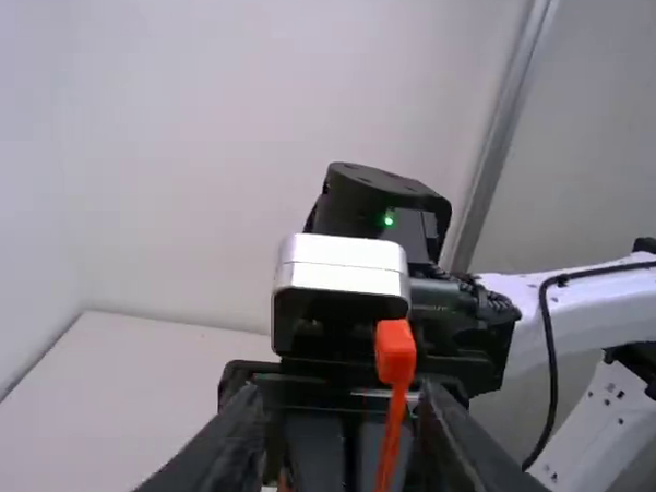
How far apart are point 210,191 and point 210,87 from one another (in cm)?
19.8

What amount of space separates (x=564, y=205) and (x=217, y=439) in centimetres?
94.6

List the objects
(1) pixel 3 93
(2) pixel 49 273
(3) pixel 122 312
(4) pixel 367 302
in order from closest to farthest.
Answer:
1. (4) pixel 367 302
2. (1) pixel 3 93
3. (2) pixel 49 273
4. (3) pixel 122 312

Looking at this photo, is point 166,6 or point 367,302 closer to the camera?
point 367,302

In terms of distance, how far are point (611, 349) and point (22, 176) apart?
2.769 ft

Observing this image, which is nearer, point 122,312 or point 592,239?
point 592,239

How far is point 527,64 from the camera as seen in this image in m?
0.752

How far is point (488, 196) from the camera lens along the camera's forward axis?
2.795ft

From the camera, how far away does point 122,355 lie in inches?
33.27

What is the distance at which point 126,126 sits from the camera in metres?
0.810

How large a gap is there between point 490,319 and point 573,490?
0.903 ft

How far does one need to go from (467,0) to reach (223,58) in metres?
0.446

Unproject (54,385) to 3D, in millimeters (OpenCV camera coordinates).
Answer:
(-475, 243, 742)

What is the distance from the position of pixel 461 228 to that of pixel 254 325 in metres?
0.511

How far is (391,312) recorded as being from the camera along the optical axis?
13.2cm

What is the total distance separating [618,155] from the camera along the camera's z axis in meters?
0.816

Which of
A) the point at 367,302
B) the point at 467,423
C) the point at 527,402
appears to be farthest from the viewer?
the point at 527,402

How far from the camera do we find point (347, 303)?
0.130 m

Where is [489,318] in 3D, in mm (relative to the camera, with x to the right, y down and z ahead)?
(100, 45, 260)

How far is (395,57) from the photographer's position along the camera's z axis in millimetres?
777

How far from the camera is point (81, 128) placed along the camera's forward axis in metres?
0.808

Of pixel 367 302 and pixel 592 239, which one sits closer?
pixel 367 302

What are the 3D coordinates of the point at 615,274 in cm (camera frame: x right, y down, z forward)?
(22.8, 2.3, 32.9)
